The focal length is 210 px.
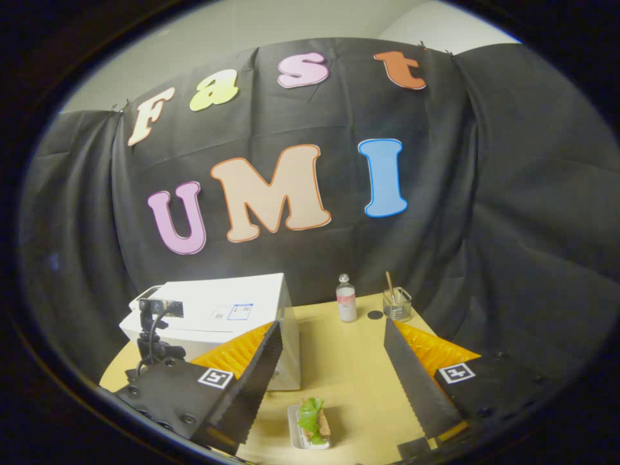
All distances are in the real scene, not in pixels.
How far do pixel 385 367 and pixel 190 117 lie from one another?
3.668ft

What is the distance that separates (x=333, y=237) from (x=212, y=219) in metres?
0.43

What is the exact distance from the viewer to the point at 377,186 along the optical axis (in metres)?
0.65

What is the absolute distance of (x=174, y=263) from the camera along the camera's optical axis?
2.382 ft

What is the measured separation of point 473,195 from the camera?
633 mm

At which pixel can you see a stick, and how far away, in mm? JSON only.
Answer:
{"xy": [389, 283], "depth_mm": 644}

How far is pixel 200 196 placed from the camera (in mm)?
655

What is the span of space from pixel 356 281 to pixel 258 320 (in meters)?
0.48

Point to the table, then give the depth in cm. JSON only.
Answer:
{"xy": [356, 369], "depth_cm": 42.1}

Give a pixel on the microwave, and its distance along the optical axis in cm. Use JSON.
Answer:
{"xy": [225, 310], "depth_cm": 40.0}

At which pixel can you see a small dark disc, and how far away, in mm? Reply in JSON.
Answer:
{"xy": [374, 314], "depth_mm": 646}

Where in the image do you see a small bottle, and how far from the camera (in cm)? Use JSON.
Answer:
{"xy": [345, 303], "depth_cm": 62.0}

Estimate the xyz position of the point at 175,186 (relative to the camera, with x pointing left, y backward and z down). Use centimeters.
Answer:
(51.1, -64.5, -19.9)

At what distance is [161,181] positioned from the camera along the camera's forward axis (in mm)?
635

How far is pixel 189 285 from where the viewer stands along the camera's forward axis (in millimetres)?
539

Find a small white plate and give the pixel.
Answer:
(297, 434)

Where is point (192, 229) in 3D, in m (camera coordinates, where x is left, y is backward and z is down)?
(0.441, -0.692, -0.016)

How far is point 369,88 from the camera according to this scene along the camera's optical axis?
54.7 cm

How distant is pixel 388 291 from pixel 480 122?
878mm

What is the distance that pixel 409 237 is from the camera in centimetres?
69.8

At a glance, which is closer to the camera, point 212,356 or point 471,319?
point 212,356

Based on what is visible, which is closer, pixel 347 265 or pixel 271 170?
pixel 271 170

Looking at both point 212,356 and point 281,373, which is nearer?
point 212,356
